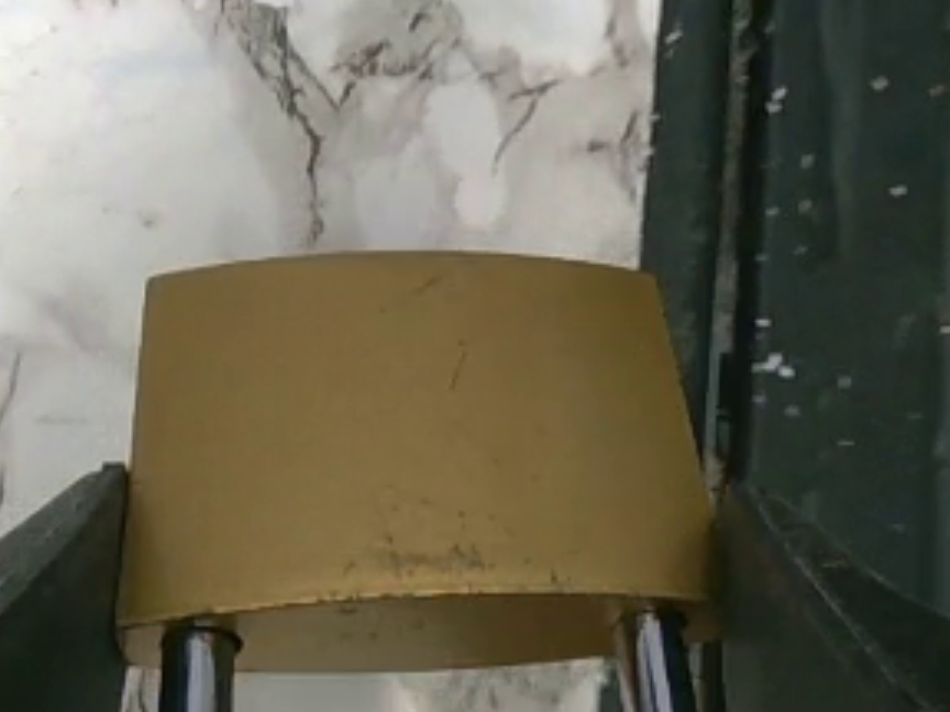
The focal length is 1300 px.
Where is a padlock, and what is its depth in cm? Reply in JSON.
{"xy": [413, 456], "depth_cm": 13.8}
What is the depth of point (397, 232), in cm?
22.8
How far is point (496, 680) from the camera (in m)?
0.23
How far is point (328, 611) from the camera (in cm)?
13.5
